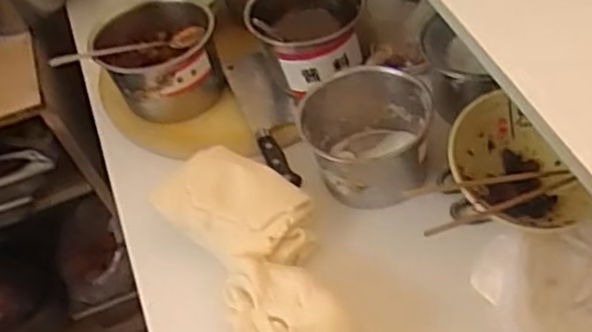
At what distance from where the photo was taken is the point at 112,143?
990 millimetres

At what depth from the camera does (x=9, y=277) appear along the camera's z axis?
4.921ft

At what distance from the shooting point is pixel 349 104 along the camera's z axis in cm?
87.7

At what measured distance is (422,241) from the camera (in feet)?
2.511

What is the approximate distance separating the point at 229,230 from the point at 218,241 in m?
0.017

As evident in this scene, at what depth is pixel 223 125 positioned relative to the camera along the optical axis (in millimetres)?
912

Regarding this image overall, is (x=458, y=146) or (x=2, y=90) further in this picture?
(x=2, y=90)

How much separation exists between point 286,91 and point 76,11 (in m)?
0.465

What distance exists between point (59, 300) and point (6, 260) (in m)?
0.130

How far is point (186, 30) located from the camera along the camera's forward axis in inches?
37.72

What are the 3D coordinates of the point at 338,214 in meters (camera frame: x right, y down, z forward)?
(0.053, 0.059, 0.816)

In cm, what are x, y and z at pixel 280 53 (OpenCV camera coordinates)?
(-1.5, -14.0, 86.8)

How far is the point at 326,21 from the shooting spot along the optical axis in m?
0.949

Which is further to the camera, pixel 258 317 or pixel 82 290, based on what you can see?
pixel 82 290

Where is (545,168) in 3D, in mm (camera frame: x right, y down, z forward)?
(301, 1, 771)

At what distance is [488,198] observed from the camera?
743 mm

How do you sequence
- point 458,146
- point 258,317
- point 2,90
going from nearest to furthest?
1. point 258,317
2. point 458,146
3. point 2,90

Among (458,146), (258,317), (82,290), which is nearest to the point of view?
(258,317)

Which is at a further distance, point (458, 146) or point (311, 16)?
point (311, 16)

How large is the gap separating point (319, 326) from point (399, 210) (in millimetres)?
214

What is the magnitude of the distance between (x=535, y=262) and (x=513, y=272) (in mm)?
27

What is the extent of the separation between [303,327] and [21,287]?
1.017 m

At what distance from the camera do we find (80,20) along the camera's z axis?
3.994ft
